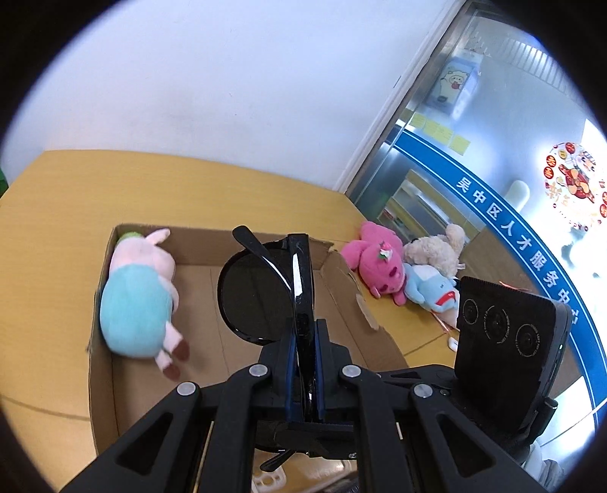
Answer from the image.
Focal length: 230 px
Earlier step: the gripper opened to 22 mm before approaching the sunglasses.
I'd like the distance from the camera to the surface at (134, 172). (Unit: centimetres)
49.7
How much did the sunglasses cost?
Can't tell from the photo.
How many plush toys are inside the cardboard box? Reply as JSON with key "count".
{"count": 1}
Is the plush pig at (137, 300) or is the open cardboard box at (342, 315) the farther one from the camera?
open cardboard box
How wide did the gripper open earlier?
The gripper opened to 22 mm.
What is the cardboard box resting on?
It is resting on a light wood-coloured table.
